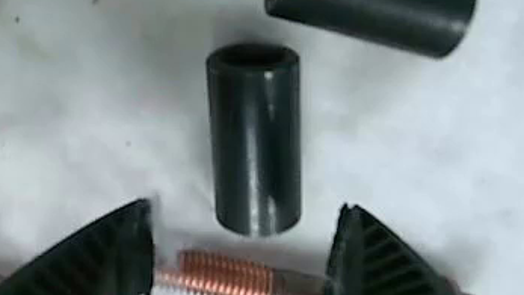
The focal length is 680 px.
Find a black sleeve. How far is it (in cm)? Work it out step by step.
Pixel: (254, 138)
Edge pixels: (252, 42), (255, 236)
Apparent size = √((255 − 252)² + (236 − 42)²) = 194 px
Real size ≈ 3.8 cm
Distance from the camera = focal length × real size / apparent size = 680 × 3.8 / 194 = 13.3 cm
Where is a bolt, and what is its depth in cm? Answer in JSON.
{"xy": [216, 279], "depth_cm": 14.7}
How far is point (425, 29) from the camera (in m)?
0.121
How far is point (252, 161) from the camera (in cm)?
12.9
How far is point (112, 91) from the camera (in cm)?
14.0
